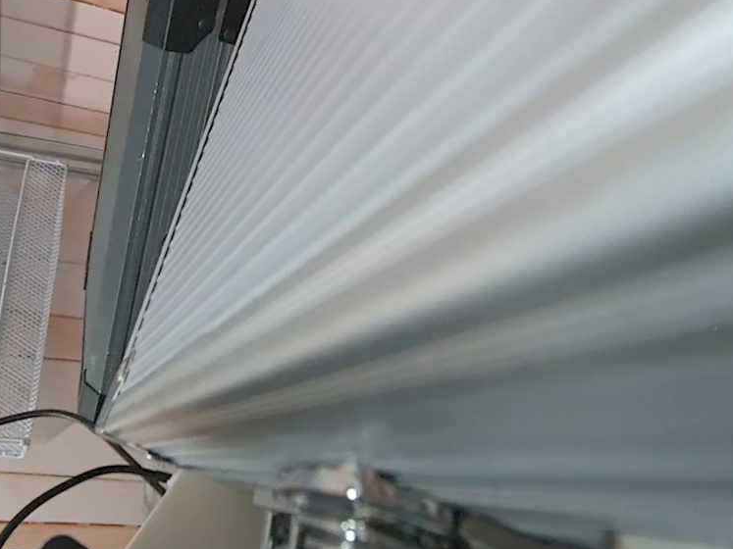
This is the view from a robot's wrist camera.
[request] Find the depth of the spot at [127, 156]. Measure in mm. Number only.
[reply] 361
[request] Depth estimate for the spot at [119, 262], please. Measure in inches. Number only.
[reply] 15.7
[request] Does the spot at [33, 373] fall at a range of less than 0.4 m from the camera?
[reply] No
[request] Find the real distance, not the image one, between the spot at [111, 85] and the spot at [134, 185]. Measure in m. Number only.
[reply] 0.467
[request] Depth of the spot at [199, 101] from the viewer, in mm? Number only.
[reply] 347
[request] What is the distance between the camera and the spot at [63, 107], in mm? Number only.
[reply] 790
